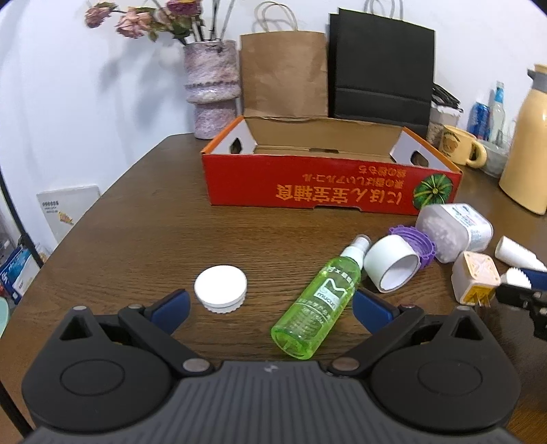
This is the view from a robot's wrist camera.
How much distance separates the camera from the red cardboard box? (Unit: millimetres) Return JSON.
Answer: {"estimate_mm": 276}
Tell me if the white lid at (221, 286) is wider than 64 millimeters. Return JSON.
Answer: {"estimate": false}
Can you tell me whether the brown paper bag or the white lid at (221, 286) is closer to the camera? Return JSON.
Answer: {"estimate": "white lid"}
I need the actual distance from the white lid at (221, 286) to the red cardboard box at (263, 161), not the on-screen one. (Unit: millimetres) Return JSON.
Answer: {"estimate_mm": 148}
